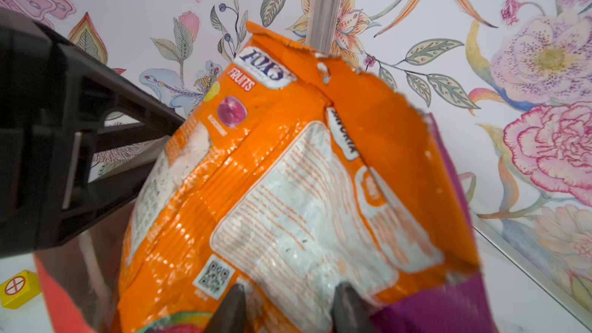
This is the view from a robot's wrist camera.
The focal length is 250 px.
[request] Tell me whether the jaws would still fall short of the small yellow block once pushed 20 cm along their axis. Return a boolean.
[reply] False
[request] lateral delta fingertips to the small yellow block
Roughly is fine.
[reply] The left/right displacement of the small yellow block relative to the tool tip is 33 cm left.
